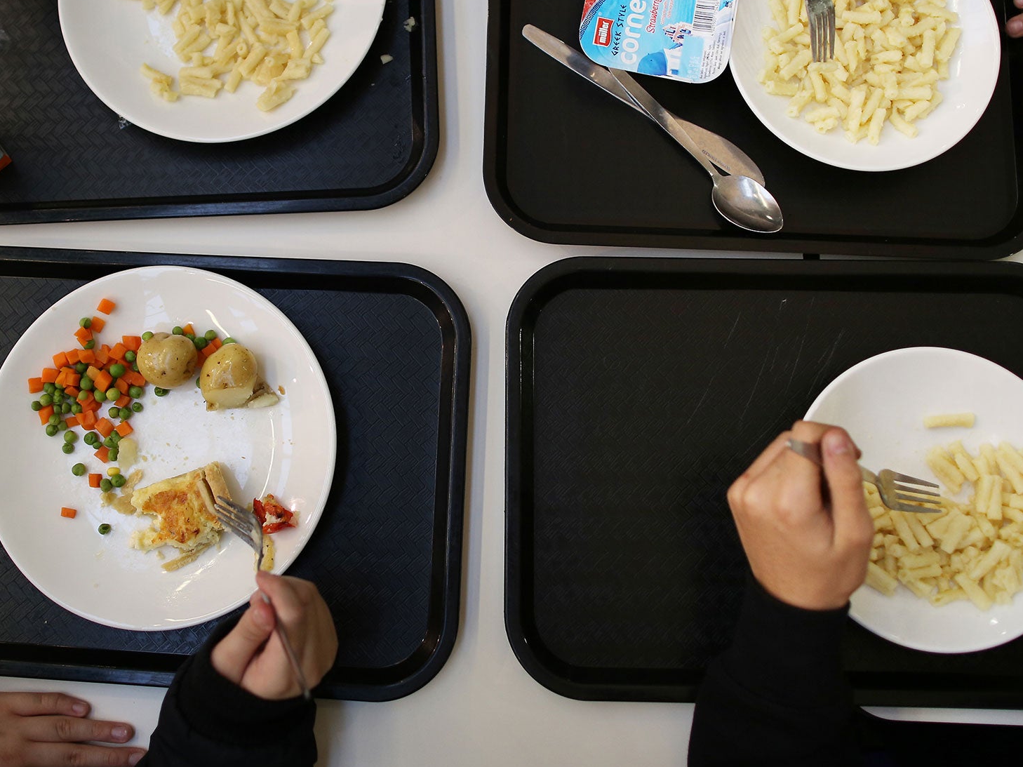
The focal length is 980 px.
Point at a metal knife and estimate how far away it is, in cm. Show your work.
Location: (621, 92)
Edge pixels: (523, 29), (765, 182)
Span in pixels = √((765 − 523)² + (182 − 29)²) = 286 px
Real span ≈ 21.0 cm
Distance from the camera = focal length × real span / span in pixels = 980 × 21.0 / 286 = 72.0 cm
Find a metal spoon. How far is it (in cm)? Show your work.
Location: (725, 186)
Edge pixels: (614, 71), (775, 231)
Span in pixels = √((775 − 614)² + (231 − 71)²) = 227 px
Real span ≈ 16.4 cm
Distance from the camera = focal length × real span / span in pixels = 980 × 16.4 / 227 = 70.8 cm
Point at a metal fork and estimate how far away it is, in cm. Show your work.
Location: (255, 537)
Edge pixels: (229, 499), (311, 699)
Span in pixels = √((311 − 229)² + (699 − 499)²) = 216 px
Real span ≈ 14.4 cm
Distance from the camera = focal length × real span / span in pixels = 980 × 14.4 / 216 = 65.3 cm
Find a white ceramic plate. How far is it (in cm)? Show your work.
Location: (163, 450)
Edge pixels: (28, 577), (292, 323)
Span in pixels = √((292 − 28)² + (577 − 323)²) = 366 px
Real span ≈ 25.4 cm
Distance from the camera = focal length × real span / span in pixels = 980 × 25.4 / 366 = 68.0 cm
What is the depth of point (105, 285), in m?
0.69
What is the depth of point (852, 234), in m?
0.71
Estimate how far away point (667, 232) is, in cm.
71.6
